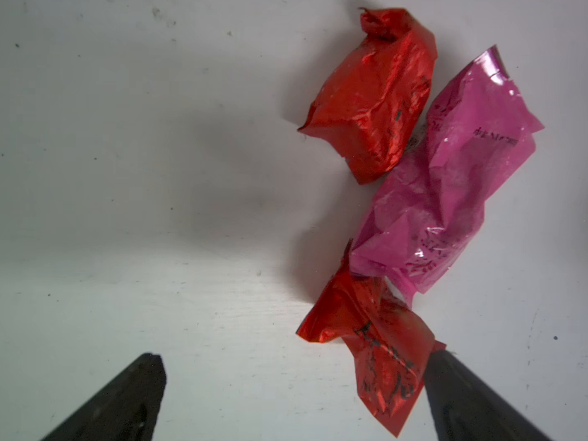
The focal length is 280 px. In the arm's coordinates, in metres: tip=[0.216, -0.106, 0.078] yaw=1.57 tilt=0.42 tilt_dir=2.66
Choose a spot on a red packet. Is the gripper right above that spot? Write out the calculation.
Red packet: pixel (391, 342)
Where the gripper would land: (274, 286)
Gap right in the picture ≈ 0.049 m
Gap up in the picture ≈ -0.013 m
Picture right, in the arm's axes = (cos(yaw), sin(yaw)) = (cos(1.57), sin(1.57)) = (0.001, 1.000)
Picture up, in the arm's axes = (-sin(yaw), cos(yaw)) = (-1.000, 0.001)
Move = gap right · picture right + gap up · picture up = 0.049 · (0.001, 1.000) + (-0.013) · (-1.000, 0.001) = (0.013, 0.049) m
Goal = tip + move = (0.216, -0.106) + (0.013, 0.049) = (0.229, -0.057) m
Distance to move = √(0.013² + 0.049²) = 0.051 m
Lined up (within 0.02 m)? 0.051 ≥ 0.02, so no
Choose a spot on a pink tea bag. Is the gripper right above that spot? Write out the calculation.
Pink tea bag: pixel (424, 218)
Where the gripper would land: (274, 286)
Gap right in the picture ≈ 0.068 m
Gap up in the picture ≈ 0.041 m
Picture right, in the arm's axes = (cos(yaw), sin(yaw)) = (cos(1.57), sin(1.57)) = (0.001, 1.000)
Picture up, in the arm's axes = (-sin(yaw), cos(yaw)) = (-1.000, 0.001)
Move = gap right · picture right + gap up · picture up = 0.068 · (0.001, 1.000) + 0.041 · (-1.000, 0.001) = (-0.041, 0.068) m
Goal = tip + move = (0.216, -0.106) + (-0.041, 0.068) = (0.175, -0.038) m
Distance to move = √((-0.041)² + 0.068²) = 0.079 m
Lined up (within 0.02 m)? 0.079 ≥ 0.02, so no
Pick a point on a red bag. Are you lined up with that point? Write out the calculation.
Red bag: pixel (369, 104)
Where the gripper would land: (274, 286)
Gap right in the picture ≈ 0.041 m
Gap up in the picture ≈ 0.091 m
Picture right, in the arm's axes = (cos(yaw), sin(yaw)) = (cos(1.57), sin(1.57)) = (0.001, 1.000)
Picture up, in the arm's axes = (-sin(yaw), cos(yaw)) = (-1.000, 0.001)
Move = gap right · picture right + gap up · picture up = 0.041 · (0.001, 1.000) + 0.091 · (-1.000, 0.001) = (-0.091, 0.041) m
Goal = tip + move = (0.216, -0.106) + (-0.091, 0.041) = (0.125, -0.065) m
Distance to move = √((-0.091)² + 0.041²) = 0.100 m
Lined up (within 0.02 m)? 0.100 ≥ 0.02, so no
